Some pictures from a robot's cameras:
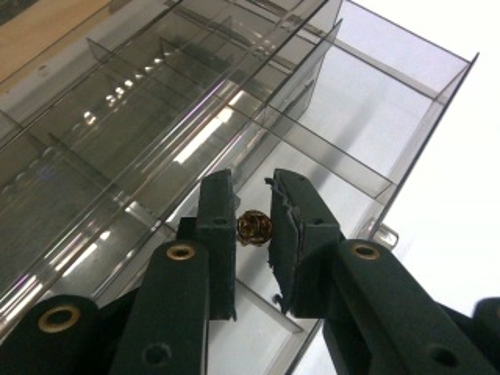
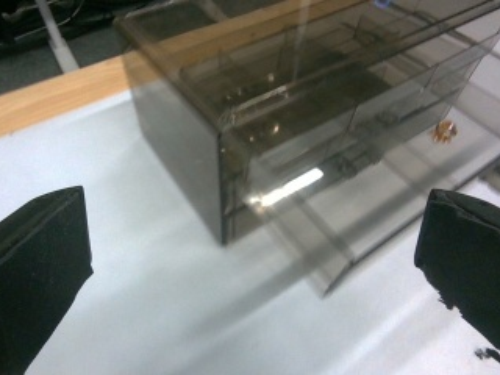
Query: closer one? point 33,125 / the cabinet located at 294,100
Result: cabinet located at 294,100
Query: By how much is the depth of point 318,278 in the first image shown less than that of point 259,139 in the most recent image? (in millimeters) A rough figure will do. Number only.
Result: 85
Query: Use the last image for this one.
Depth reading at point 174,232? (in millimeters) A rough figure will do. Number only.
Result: 235
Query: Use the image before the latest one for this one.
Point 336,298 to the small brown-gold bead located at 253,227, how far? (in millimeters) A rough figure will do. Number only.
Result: 29
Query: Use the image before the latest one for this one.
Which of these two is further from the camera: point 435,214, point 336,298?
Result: point 435,214
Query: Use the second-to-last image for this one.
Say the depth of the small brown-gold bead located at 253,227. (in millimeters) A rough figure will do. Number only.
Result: 93
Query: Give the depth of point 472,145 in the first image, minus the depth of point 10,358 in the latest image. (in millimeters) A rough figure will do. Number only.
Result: 207
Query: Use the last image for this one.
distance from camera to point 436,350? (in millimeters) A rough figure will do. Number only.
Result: 199
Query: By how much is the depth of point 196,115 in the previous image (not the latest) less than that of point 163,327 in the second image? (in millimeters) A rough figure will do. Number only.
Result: 57
